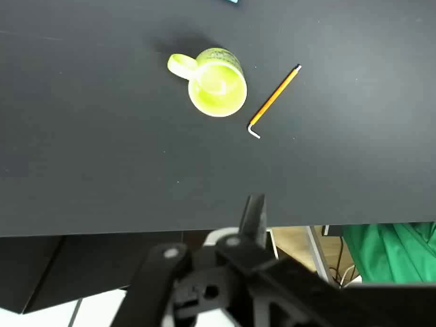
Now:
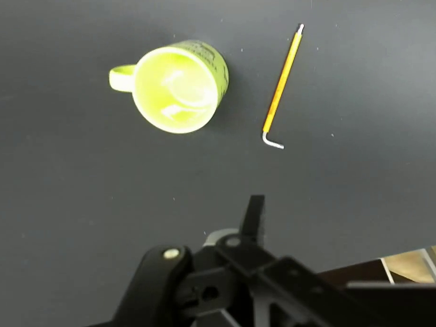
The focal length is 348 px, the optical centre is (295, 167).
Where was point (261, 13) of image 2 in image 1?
[277, 49]
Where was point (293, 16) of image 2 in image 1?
[294, 56]
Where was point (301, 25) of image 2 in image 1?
[299, 65]
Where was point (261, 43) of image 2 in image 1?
[269, 67]
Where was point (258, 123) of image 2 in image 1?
[248, 117]
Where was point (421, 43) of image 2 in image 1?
[363, 99]
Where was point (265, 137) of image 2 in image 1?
[250, 127]
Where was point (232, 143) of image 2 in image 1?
[224, 125]
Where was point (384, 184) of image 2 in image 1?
[313, 178]
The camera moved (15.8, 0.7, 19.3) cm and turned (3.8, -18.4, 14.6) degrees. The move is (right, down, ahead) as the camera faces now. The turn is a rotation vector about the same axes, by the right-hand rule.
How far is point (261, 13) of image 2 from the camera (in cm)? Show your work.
In image 1: (277, 49)
Lens distortion: small
With the camera's turn undone = (277, 49) rotated by (-3.8, 18.4, -14.6) degrees = (362, 66)
Disparity in x = 362 - 261 = 101 px
Pixels from centre = 362 - 295 = 67 px
Depth = (focal length * move right - pixels from centre * move ahead) / disparity = (348 * 15.8 - 67 * 19.3) / 101 = (5498.4 - 1293.1) / 101 = 4205.3 / 101 = 41.6 cm
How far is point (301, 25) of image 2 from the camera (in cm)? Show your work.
In image 1: (299, 65)
Lens distortion: small
With the camera's turn undone = (299, 65) rotated by (-3.8, 18.4, -14.6) degrees = (388, 73)
Disparity in x = 388 - 301 = 87 px
Pixels from centre = 388 - 295 = 93 px
Depth = (focal length * move right - pixels from centre * move ahead) / disparity = (348 * 15.8 - 93 * 19.3) / 87 = (5498.4 - 1794.9) / 87 = 3703.5 / 87 = 42.6 cm
